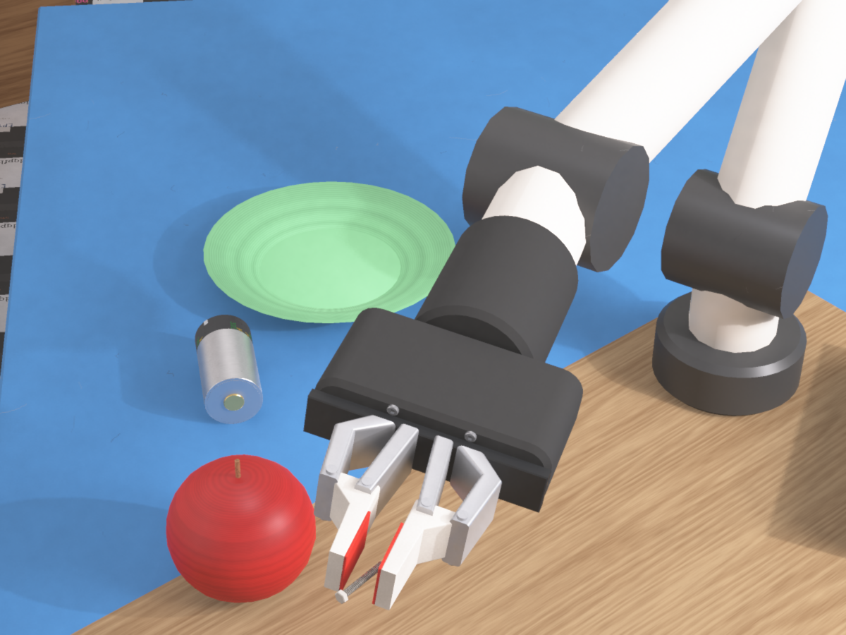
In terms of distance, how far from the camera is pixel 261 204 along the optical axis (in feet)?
3.768

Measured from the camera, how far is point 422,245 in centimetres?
112.1

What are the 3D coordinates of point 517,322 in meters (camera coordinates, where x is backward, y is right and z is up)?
(-0.759, 0.041, -0.002)

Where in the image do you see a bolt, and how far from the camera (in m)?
[344,594], 0.661 m

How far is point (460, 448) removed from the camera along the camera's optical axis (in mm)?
716

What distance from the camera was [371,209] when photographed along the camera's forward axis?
3.785ft

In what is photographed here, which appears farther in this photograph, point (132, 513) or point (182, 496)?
point (132, 513)

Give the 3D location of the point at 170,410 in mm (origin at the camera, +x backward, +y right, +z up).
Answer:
(-1002, -144, -53)

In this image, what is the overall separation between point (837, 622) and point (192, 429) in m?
0.366

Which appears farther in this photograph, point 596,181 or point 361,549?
point 596,181

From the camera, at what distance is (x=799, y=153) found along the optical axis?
3.119ft

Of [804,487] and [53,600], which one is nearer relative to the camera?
[53,600]

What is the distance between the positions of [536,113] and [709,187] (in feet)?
0.436

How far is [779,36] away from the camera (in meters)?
0.948

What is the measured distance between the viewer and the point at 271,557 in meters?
0.843

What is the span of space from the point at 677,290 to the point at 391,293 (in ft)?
0.594

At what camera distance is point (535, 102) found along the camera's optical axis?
4.254 feet

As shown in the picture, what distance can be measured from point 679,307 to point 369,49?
433 millimetres
